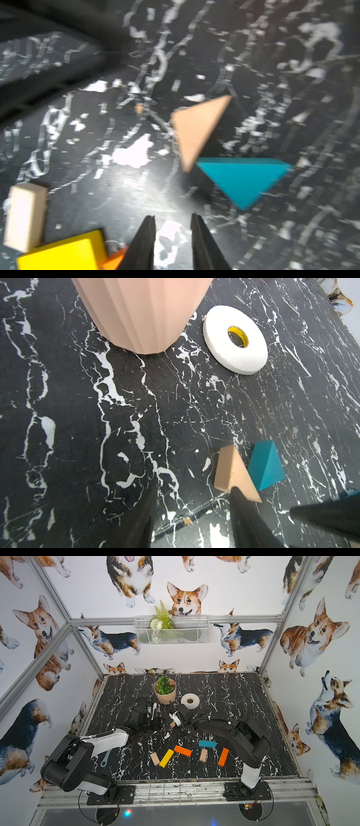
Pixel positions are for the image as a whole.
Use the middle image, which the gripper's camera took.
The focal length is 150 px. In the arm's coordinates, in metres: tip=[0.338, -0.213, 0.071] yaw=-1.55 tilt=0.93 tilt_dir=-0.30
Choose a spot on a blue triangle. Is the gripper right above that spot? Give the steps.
Blue triangle: pixel (266, 465)
Where the gripper would land: (170, 489)
Error right in the picture ≈ 0.091 m
Error up in the picture ≈ 0.020 m
Picture right, in the arm's axes = (cos(yaw), sin(yaw)) = (cos(-1.55), sin(-1.55)) = (0.021, -1.000)
Picture up, in the arm's axes = (-sin(yaw), cos(yaw)) = (1.000, 0.021)
Move = error right * picture right + error up * picture up = 0.091 * (0.021, -1.000) + 0.020 * (1.000, 0.021) = (0.022, -0.091) m
Goal = tip + move = (0.338, -0.213) + (0.022, -0.091) = (0.360, -0.304) m
Distance to move = sqrt(0.022^2 + (-0.091)^2) = 0.094 m
Lined up (within 0.02 m)? 0.094 >= 0.02, so no
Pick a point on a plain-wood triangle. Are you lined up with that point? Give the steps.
Plain-wood triangle: pixel (233, 471)
Where the gripper would land: (170, 489)
Error right in the picture ≈ 0.053 m
Error up in the picture ≈ 0.014 m
Picture right, in the arm's axes = (cos(yaw), sin(yaw)) = (cos(-1.55), sin(-1.55)) = (0.021, -1.000)
Picture up, in the arm's axes = (-sin(yaw), cos(yaw)) = (1.000, 0.021)
Move = error right * picture right + error up * picture up = 0.053 * (0.021, -1.000) + 0.014 * (1.000, 0.021) = (0.015, -0.053) m
Goal = tip + move = (0.338, -0.213) + (0.015, -0.053) = (0.353, -0.266) m
Distance to move = sqrt(0.015^2 + (-0.053)^2) = 0.055 m
Lined up (within 0.02 m)? 0.055 >= 0.02, so no
